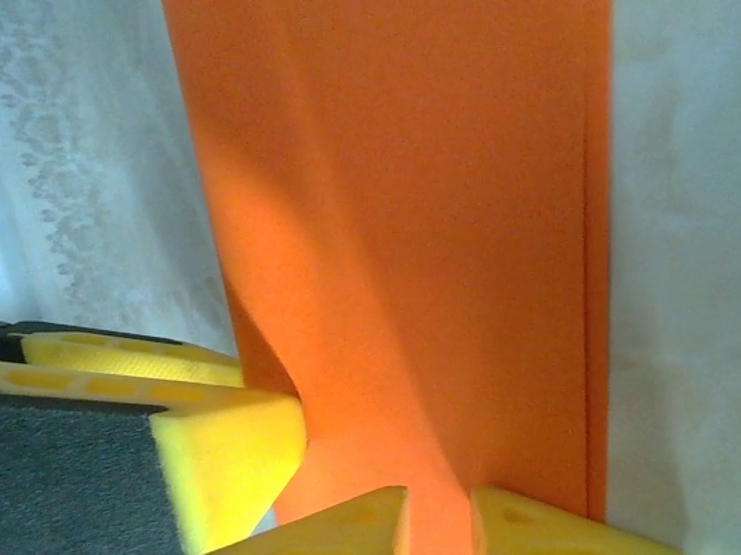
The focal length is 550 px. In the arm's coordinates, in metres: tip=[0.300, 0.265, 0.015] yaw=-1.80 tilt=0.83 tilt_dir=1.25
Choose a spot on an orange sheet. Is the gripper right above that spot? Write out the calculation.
Orange sheet: at (393, 126)
Where the gripper would land: (467, 499)
Gap right in the picture ≈ -0.016 m
Gap up in the picture ≈ 0.062 m
Picture right, in the arm's axes = (cos(yaw), sin(yaw)) = (cos(-1.80), sin(-1.80)) = (-0.227, -0.974)
Picture up, in the arm's axes = (-sin(yaw), cos(yaw)) = (0.974, -0.227)
Move = gap right × picture right + gap up × picture up = -0.016 × (-0.227, -0.974) + 0.062 × (0.974, -0.227) = (0.064, 0.002) m
Goal = tip + move = (0.300, 0.265) + (0.064, 0.002) = (0.364, 0.267) m
Length of the move = √(0.064² + 0.002²) = 0.064 m
Lined up (within 0.02 m)? 0.064 ≥ 0.02, so no
